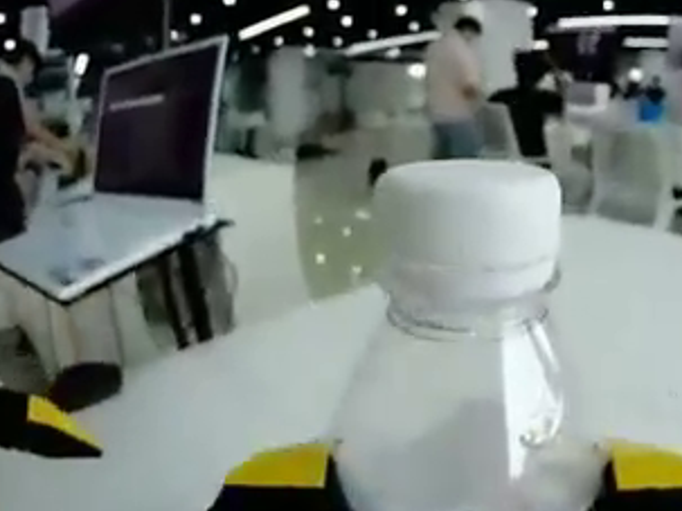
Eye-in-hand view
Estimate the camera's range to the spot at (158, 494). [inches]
13.8 inches
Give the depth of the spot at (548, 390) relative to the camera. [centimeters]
7.5 centimeters
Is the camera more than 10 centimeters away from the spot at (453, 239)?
No
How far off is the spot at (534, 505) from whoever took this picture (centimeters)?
7.3 centimeters
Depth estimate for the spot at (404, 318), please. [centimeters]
7.9 centimeters
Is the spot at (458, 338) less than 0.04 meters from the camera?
No
